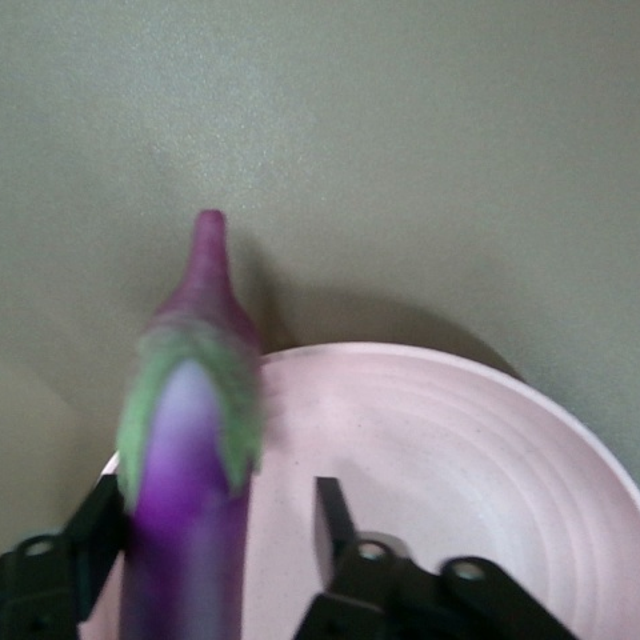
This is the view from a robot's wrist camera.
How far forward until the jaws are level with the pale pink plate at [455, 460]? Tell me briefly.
About 0.6 inches along the axis.
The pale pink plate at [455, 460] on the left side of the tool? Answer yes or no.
no
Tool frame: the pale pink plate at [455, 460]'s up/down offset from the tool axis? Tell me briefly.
That's 0.6 inches up, gripper frame.
